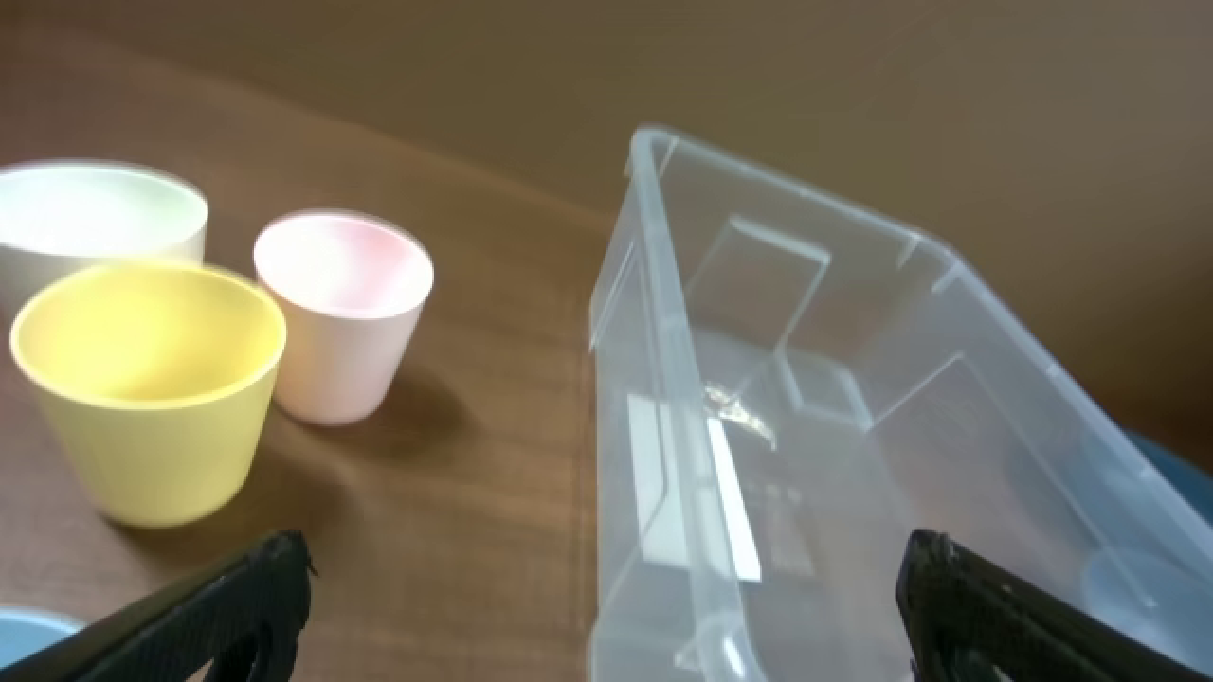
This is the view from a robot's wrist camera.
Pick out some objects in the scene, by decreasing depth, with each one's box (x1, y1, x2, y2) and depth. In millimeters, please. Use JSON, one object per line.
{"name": "clear plastic bin", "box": [591, 129, 1213, 682], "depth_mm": 501}
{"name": "pink cup", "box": [254, 210, 434, 426], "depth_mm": 323}
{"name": "yellow cup", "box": [9, 261, 286, 527], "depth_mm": 250}

